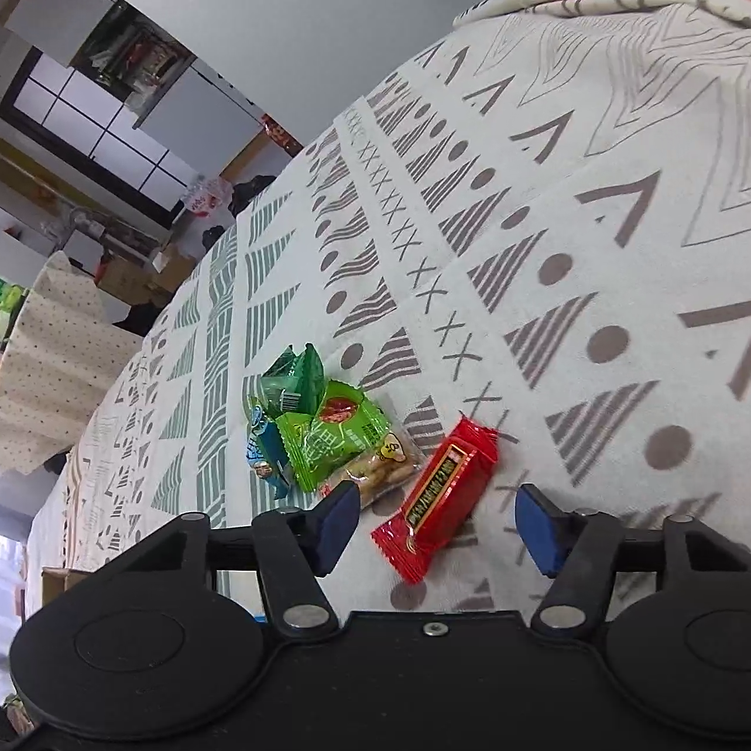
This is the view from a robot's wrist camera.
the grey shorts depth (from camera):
no grey shorts in view
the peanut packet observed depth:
19 centimetres
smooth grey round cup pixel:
not in view
